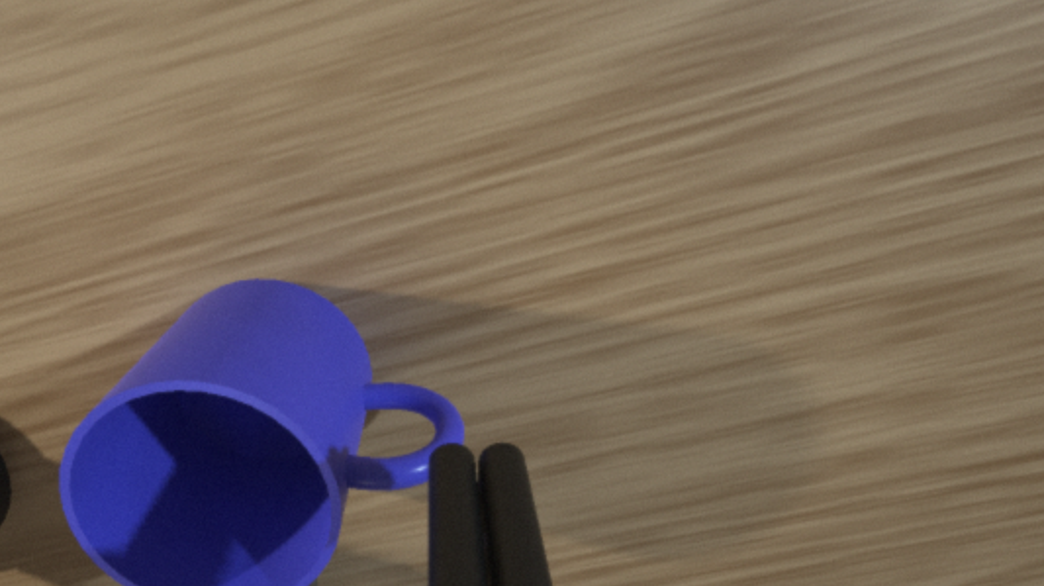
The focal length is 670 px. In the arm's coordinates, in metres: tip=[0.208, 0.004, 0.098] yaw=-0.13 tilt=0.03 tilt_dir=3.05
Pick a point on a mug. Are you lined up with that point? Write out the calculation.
Mug: pixel (228, 467)
Going straight down, the gripper lands at: (466, 313)
Offset right in the image ≈ -0.097 m
Offset up in the image ≈ -0.061 m
Image right, in the arm's axes = (cos(yaw), sin(yaw)) = (cos(-0.13), sin(-0.13)) = (0.992, -0.130)
Image up, in the arm's axes = (-sin(yaw), cos(yaw)) = (0.130, 0.992)
Move = offset right × image right + offset up × image up = -0.097 × (0.992, -0.130) + (-0.061) × (0.130, 0.992) = (-0.104, -0.048) m
Goal = tip + move = (0.208, 0.004) + (-0.104, -0.048) = (0.104, -0.044) m
Length of the move = √((-0.104)² + (-0.048)²) = 0.115 m
Lined up (within 0.02 m)? 0.115 ≥ 0.02, so no
